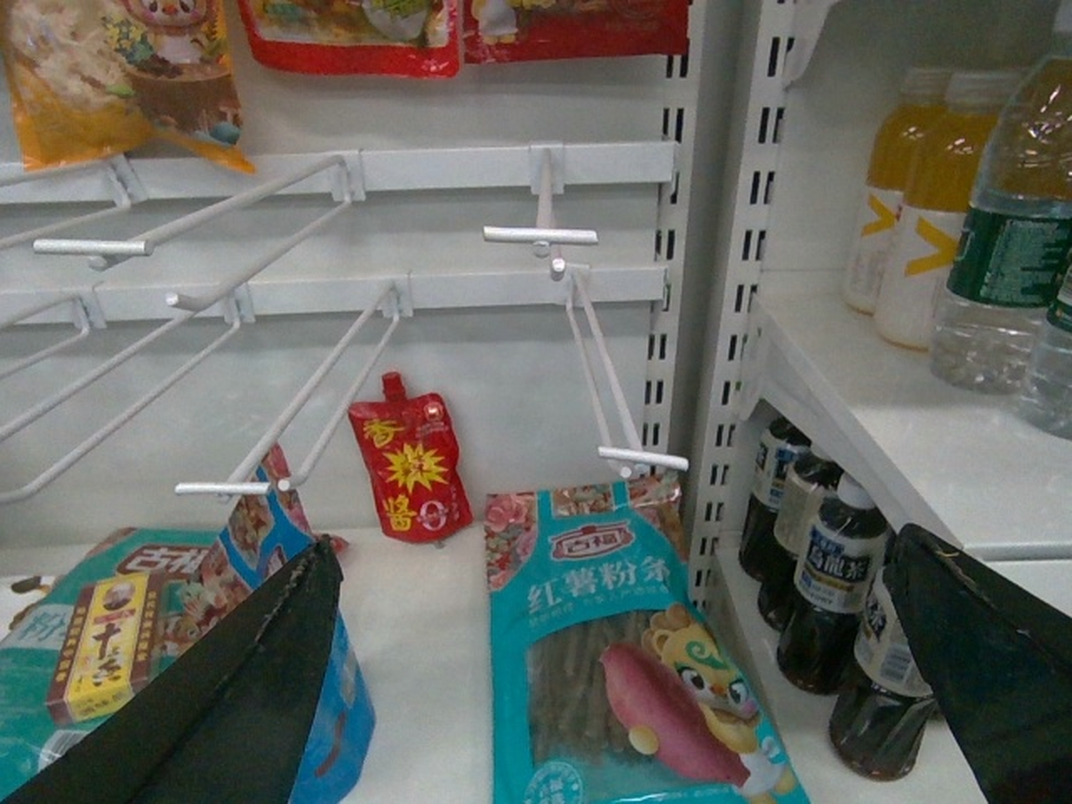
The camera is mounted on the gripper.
### Would a 0.14 m slot accommodate the red pouch @ (407, 443) widthwise? Reply YES or NO.
YES

### Which one is closer up, the green label @ (1010, 263) or the dark cola bottle @ (840, 561)?
the green label

### So how far is the teal noodle bag @ (623, 702) from the red pouch @ (407, 443) in m?
0.314 m

